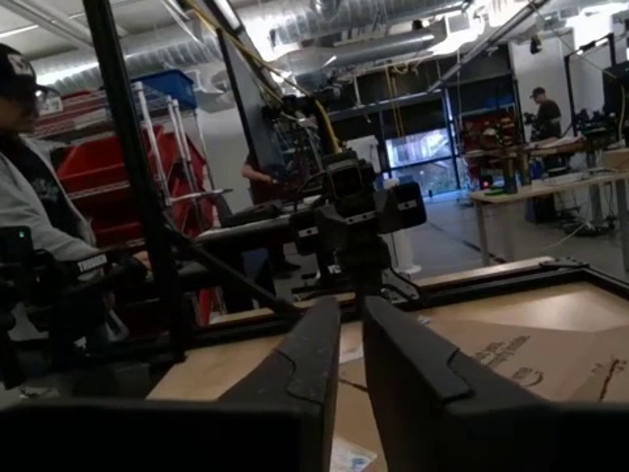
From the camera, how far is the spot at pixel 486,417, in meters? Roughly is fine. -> 0.05 m.
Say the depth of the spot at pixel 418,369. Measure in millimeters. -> 68 mm.
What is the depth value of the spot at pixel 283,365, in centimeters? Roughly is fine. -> 7 cm.
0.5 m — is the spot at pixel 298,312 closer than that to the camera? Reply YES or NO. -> NO.
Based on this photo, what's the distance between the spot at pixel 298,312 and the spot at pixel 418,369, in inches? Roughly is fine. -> 29 in.
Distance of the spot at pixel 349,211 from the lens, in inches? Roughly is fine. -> 24 in.
